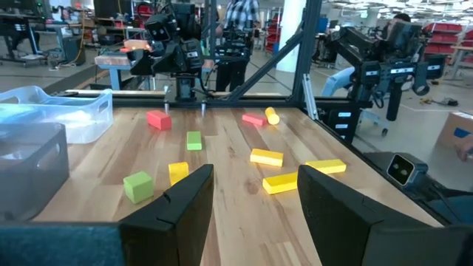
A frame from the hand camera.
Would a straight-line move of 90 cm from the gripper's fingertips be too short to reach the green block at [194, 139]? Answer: nope
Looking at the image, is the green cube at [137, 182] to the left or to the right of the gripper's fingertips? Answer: left
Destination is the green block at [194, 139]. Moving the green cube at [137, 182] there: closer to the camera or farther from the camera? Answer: farther
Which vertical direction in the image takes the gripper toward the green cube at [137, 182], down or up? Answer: down
